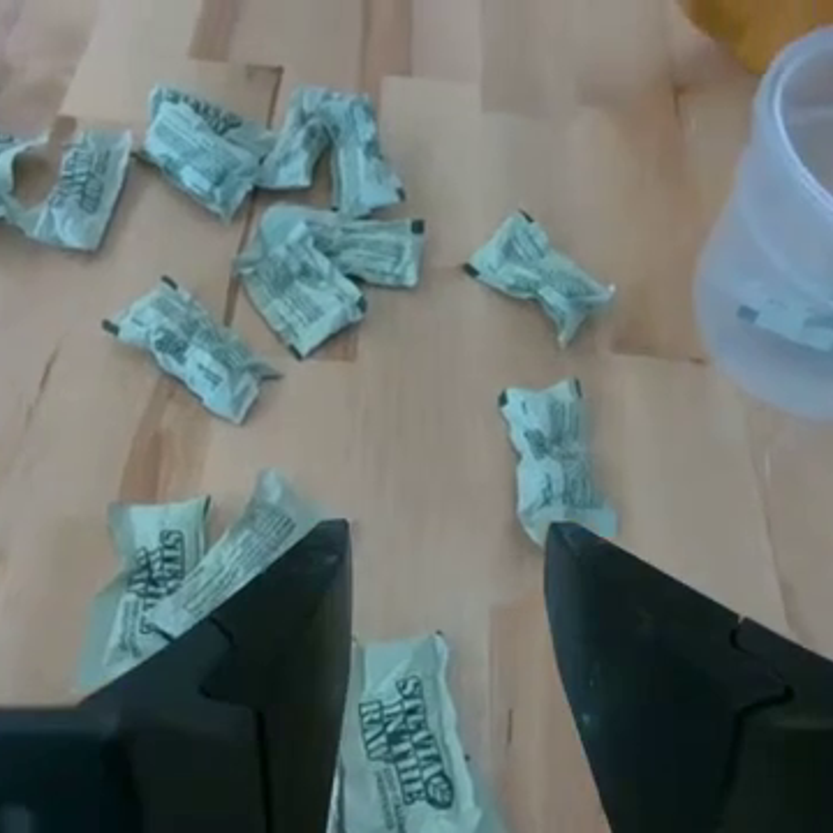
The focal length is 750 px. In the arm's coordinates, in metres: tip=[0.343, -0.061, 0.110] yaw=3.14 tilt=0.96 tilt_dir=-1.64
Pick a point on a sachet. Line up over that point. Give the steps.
Sachet: at (401, 739)
Spot straight below the gripper: (387, 720)
Error right in the picture ≈ 0.003 m
Error up in the picture ≈ -0.004 m
Picture right, in the arm's axes = (cos(yaw), sin(yaw)) = (cos(3.14), sin(3.14)) = (-1.000, 0.002)
Picture up, in the arm's axes = (-sin(yaw), cos(yaw)) = (-0.002, -1.000)
Move = error right × picture right + error up × picture up = 0.003 × (-1.000, 0.002) + (-0.004) × (-0.002, -1.000) = (-0.003, 0.004) m
New position = tip + move = (0.343, -0.061) + (-0.003, 0.004) = (0.340, -0.057) m
Length of the move = √((-0.003)² + 0.004²) = 0.005 m
Lined up before moving (within 0.02 m)? 0.005 < 0.02, so yes
